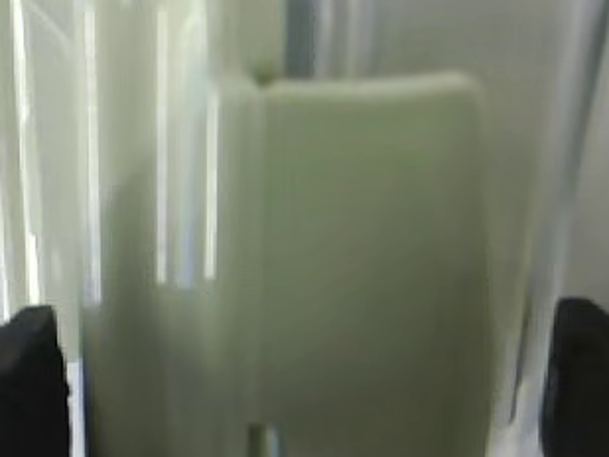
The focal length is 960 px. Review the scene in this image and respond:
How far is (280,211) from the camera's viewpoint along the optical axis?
3.22 inches

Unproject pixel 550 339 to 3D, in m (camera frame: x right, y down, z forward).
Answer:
(0.031, 0.014, 0.122)

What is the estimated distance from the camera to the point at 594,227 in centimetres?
12.1

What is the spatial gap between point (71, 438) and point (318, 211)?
0.187 ft

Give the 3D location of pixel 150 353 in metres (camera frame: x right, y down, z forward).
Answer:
(-0.015, 0.013, 0.098)

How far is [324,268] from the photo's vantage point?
0.278 feet

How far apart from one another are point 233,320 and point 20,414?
0.101 feet

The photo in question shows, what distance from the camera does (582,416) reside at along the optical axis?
0.343 ft

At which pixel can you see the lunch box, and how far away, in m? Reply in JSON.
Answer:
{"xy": [282, 241], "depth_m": 0.083}

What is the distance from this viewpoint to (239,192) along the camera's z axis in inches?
3.20

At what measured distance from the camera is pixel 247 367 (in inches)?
3.47

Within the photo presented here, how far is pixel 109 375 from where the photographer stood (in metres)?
0.11

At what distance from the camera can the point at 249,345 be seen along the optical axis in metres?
0.09
